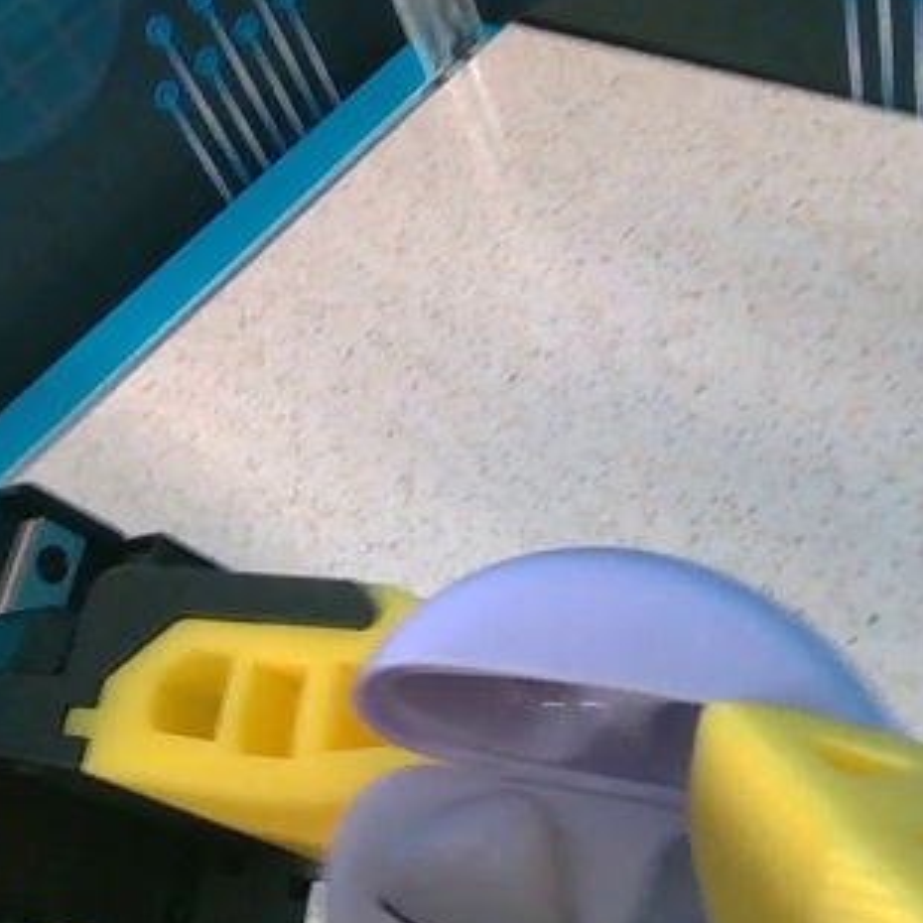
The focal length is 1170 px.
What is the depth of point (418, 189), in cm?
74.1
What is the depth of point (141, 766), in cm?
13.0
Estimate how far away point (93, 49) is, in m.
0.725
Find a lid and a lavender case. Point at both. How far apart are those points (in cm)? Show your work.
Lid: pixel (579, 662), depth ~ 9.6 cm
Lavender case: pixel (510, 876), depth ~ 10.0 cm
Gap across the image ~ 2.1 cm
Depth gap = 10.0 - 9.6 = 0.4 cm
Distance = sqrt(gap across the image**2 + depth gap**2) = sqrt(2.1**2 + 0.4**2) = 2.1 cm
